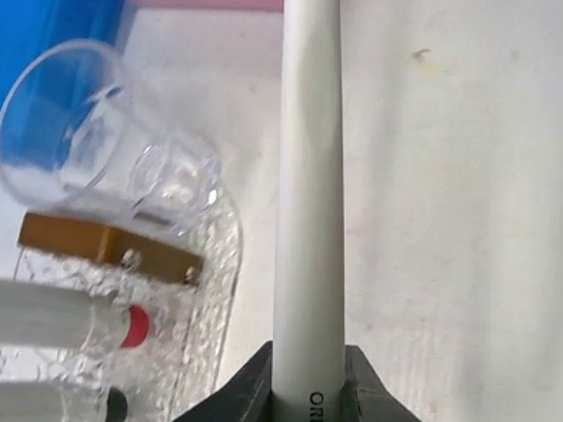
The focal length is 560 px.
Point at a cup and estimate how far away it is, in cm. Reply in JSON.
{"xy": [87, 145], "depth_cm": 32.0}
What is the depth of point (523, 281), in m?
0.268
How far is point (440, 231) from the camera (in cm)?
28.6
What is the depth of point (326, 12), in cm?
10.8
